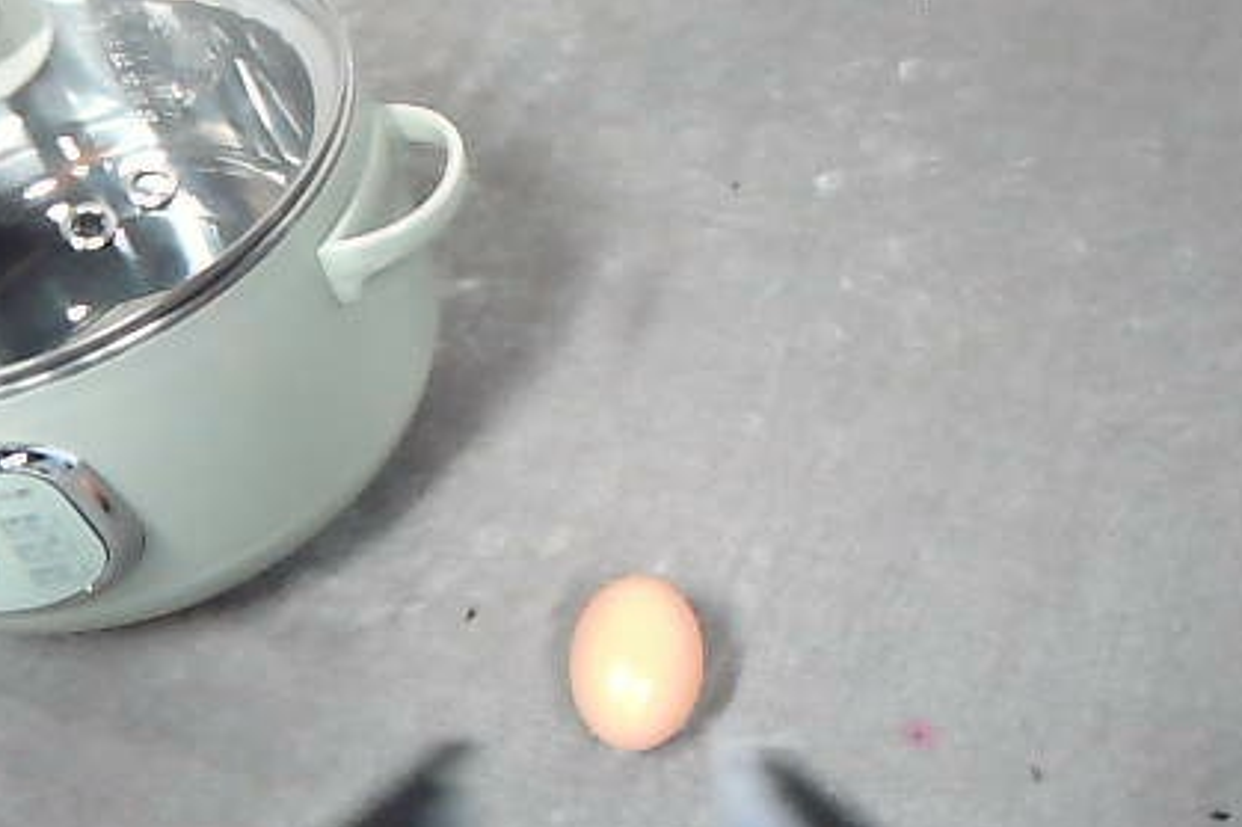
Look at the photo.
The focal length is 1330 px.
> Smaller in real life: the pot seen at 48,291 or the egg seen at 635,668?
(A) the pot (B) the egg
B
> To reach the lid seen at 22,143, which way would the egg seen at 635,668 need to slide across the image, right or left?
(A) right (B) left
B
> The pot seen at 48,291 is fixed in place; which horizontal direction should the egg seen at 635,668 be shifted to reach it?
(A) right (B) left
B
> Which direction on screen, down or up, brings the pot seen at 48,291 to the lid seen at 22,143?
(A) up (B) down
A
